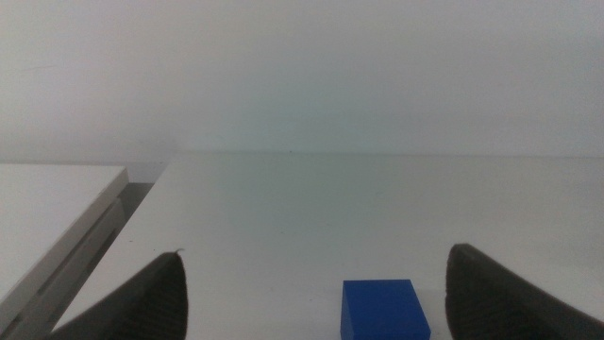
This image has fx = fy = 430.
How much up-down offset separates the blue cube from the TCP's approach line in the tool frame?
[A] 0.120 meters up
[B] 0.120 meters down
B
